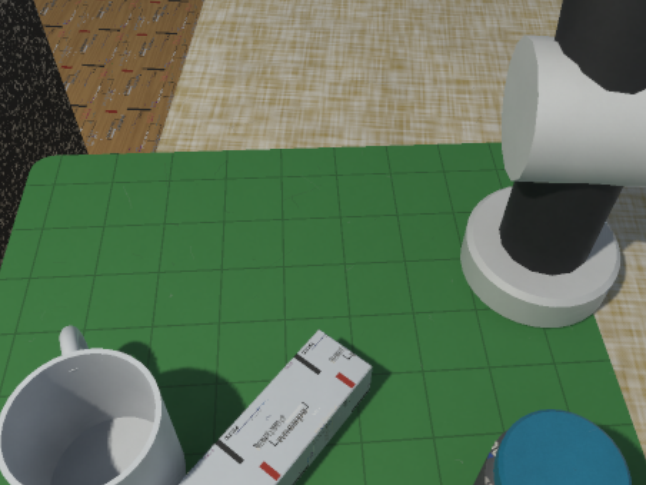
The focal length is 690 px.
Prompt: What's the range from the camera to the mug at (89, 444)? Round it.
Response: 0.43 m

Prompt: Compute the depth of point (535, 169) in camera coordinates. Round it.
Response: 0.38 m

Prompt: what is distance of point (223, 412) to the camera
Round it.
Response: 0.45 m

